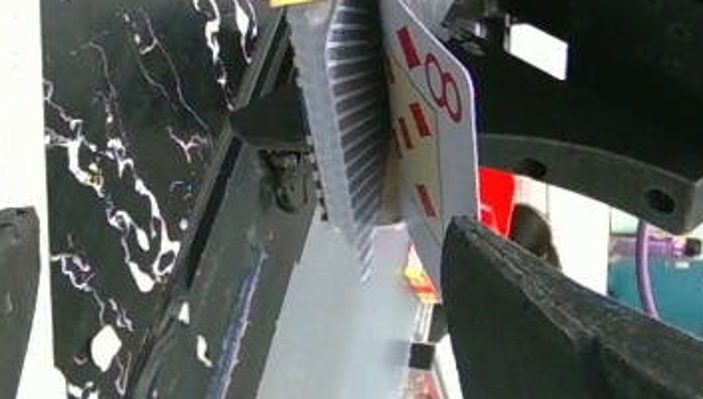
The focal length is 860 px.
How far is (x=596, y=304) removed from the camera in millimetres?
105

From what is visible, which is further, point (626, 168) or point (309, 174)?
point (309, 174)

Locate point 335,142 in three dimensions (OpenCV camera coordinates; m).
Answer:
(-0.003, -0.011, 0.167)

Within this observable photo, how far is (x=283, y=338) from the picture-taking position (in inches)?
23.92

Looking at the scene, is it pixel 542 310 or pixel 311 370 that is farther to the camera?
pixel 311 370

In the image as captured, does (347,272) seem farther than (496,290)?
Yes

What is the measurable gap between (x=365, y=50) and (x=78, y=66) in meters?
0.221

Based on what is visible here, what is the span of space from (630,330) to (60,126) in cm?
29.2

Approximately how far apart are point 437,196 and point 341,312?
559 millimetres

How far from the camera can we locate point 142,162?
40.9 cm

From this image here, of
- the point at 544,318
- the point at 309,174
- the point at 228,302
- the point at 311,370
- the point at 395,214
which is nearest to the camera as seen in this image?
the point at 544,318

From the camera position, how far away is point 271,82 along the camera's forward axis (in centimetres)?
55.3

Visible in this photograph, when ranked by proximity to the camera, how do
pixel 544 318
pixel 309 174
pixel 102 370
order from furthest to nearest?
pixel 309 174
pixel 102 370
pixel 544 318

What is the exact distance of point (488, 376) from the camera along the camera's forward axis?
0.123 metres

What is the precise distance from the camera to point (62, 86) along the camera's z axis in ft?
1.129

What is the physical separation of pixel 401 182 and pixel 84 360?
23.1 cm

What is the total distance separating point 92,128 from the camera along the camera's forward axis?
1.201 ft

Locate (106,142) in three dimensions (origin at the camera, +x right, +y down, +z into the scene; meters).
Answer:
(-0.111, -0.025, 0.379)

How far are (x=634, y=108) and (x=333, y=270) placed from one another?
1.624 feet

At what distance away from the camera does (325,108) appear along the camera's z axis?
162 millimetres

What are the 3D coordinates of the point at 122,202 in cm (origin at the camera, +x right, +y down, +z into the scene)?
(-10.7, 0.1, 39.5)

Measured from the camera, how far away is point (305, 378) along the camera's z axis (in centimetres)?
65.7

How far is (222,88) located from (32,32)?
0.216 meters
